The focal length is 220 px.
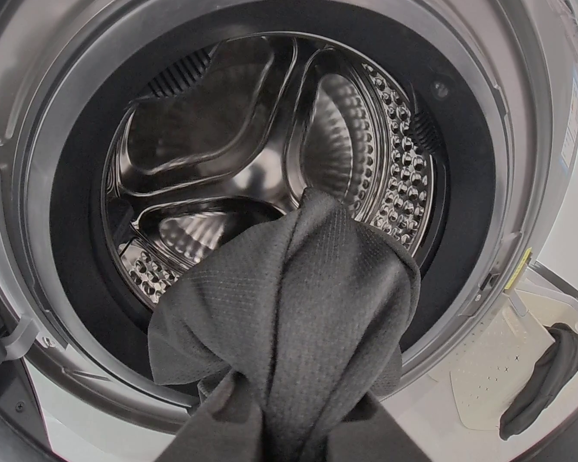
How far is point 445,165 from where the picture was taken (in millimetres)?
164

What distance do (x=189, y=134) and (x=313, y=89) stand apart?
0.22m

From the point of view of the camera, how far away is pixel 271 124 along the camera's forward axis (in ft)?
1.08

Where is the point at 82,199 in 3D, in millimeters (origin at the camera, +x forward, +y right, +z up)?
(93, -111, 15)

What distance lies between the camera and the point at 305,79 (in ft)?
1.05

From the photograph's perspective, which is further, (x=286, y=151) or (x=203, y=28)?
(x=286, y=151)

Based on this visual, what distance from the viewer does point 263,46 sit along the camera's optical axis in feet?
0.94

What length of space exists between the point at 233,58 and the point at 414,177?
1.173 feet

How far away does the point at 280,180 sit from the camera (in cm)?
37.5

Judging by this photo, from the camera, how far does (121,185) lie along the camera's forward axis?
1.090 feet

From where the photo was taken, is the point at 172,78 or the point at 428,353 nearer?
the point at 172,78

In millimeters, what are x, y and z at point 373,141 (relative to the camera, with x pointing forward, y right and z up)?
(400, 164, 172)

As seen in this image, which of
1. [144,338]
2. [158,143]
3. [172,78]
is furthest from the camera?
[158,143]

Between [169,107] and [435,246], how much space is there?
0.42 meters

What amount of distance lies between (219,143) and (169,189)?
0.12 m

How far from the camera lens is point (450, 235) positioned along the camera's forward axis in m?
0.18

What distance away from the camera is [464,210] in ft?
0.52

